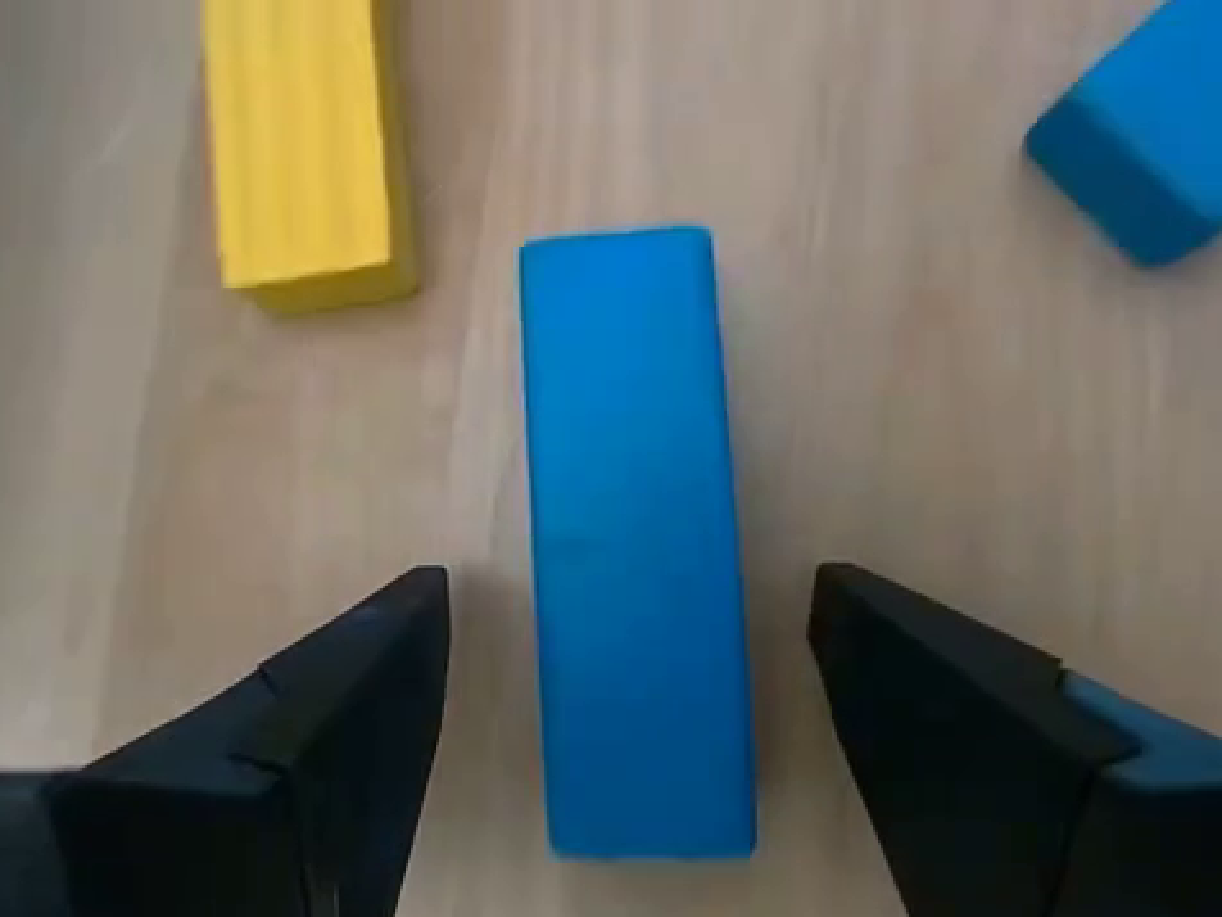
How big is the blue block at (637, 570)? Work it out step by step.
Actual size ≈ 7.2 cm
Opposite edges: (618, 234), (655, 857)
Size in the image = √((655 - 618)² + (857 - 234)²) = 624 px
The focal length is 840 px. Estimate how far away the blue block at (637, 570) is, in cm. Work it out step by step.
Depth = focal length × actual size / size in the image = 840 × 7.2 / 624 = 9.7 cm
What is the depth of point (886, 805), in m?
0.089
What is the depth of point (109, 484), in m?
0.121
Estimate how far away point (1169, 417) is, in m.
0.104
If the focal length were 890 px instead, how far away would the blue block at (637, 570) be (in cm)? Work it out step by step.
Depth = focal length × actual size / size in the image = 890 × 7.2 / 624 = 10.3 cm
